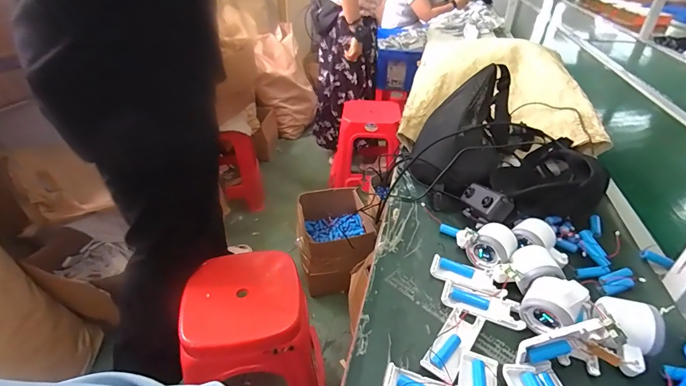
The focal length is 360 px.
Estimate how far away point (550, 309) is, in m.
0.42
